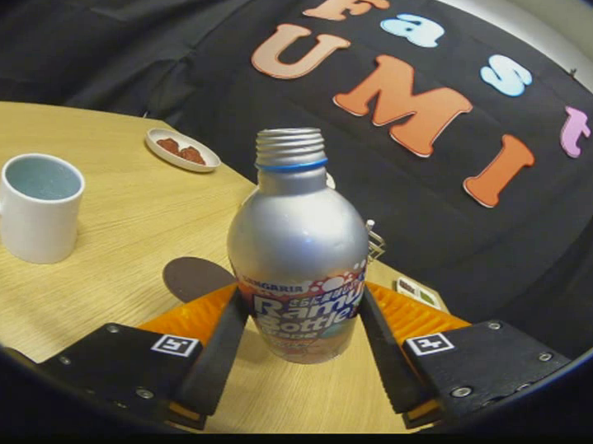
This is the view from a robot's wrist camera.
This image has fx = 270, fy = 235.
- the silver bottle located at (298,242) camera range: 9.8 cm
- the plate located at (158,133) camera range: 56.4 cm
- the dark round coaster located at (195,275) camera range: 27.7 cm
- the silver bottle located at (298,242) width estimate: 5.9 cm
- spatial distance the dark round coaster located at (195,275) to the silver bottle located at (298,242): 23.0 cm
